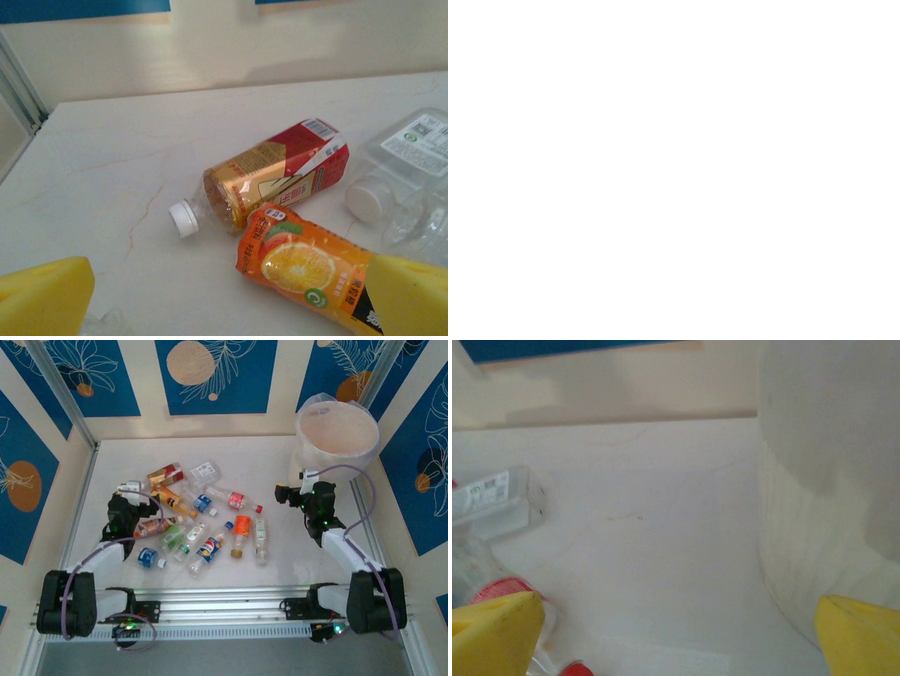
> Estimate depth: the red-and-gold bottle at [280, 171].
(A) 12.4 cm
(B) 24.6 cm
(B) 24.6 cm
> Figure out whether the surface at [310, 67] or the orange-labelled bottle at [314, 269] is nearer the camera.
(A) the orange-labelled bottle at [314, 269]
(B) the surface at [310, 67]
(A) the orange-labelled bottle at [314, 269]
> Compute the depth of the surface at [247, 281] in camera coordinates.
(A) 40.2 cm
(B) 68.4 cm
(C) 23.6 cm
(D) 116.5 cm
(C) 23.6 cm
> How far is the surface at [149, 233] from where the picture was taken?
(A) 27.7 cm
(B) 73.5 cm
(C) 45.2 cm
(A) 27.7 cm
